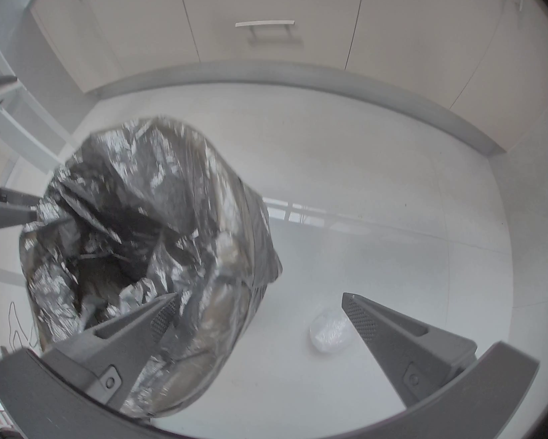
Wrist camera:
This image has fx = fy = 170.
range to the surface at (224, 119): 451 mm
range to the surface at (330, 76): 435 mm
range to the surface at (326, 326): 244 mm
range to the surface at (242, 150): 408 mm
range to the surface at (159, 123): 107 mm
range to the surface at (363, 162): 403 mm
